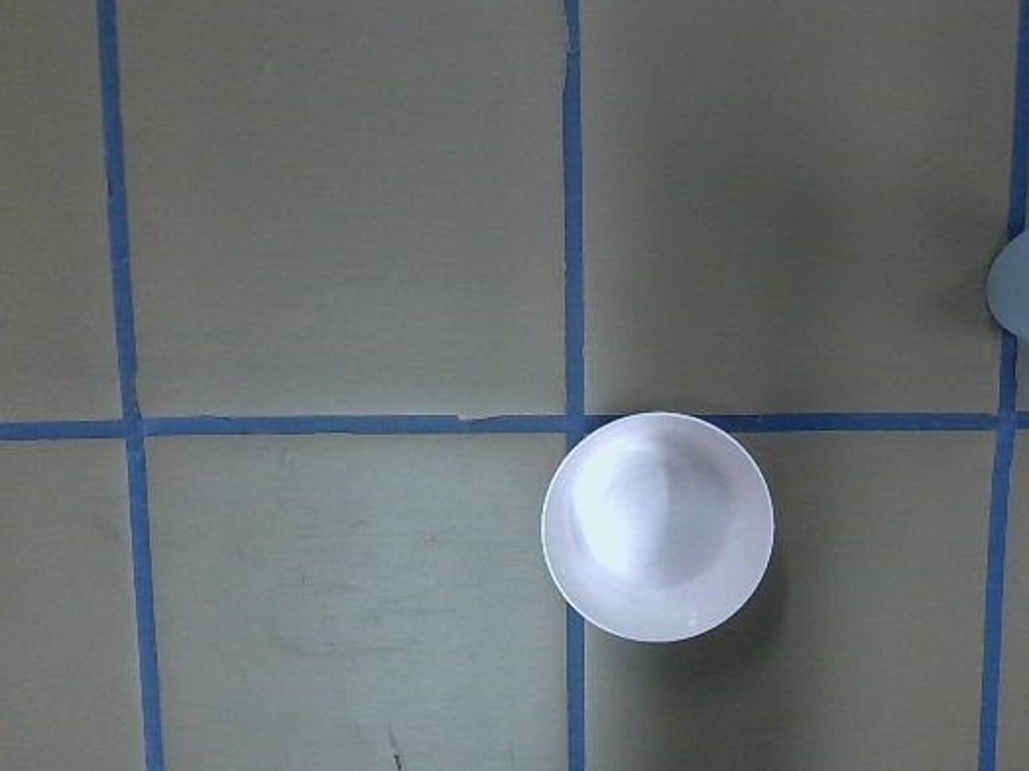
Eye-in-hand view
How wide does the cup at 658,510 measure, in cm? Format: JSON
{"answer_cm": 12.0}
